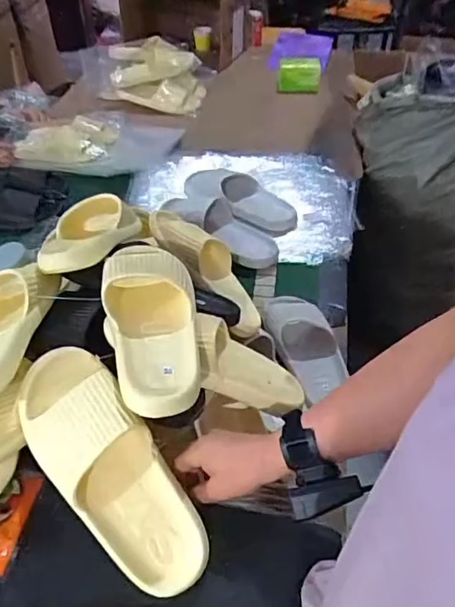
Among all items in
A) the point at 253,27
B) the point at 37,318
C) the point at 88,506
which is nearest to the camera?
the point at 88,506

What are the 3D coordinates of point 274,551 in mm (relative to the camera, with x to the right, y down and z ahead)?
(49, 259, 539)

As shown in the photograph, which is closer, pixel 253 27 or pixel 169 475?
pixel 169 475

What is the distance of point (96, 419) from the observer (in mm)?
509

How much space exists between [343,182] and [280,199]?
188mm

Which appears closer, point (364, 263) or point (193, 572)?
point (193, 572)

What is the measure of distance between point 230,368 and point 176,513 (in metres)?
0.19

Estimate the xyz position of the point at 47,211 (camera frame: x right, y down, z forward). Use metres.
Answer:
(-0.404, -0.208, 1.136)

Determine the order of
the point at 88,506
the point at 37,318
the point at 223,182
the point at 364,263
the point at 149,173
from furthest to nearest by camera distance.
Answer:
the point at 364,263 → the point at 149,173 → the point at 223,182 → the point at 37,318 → the point at 88,506

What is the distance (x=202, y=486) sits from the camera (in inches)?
21.98

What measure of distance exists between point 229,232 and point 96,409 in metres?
0.63

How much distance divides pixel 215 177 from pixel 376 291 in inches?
22.33

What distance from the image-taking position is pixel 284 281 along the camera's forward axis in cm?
100.8

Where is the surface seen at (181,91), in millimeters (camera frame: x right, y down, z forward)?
(-146, -673, 1597)

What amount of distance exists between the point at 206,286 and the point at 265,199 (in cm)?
43.6

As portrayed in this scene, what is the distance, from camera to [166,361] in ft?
1.77

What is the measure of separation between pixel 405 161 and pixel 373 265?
0.28 m

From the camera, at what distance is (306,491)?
50.5cm

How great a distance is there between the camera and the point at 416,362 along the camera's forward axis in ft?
1.52

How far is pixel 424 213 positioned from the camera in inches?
50.68

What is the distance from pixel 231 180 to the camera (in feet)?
3.73

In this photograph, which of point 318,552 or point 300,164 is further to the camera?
point 300,164

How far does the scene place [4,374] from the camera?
1.654ft
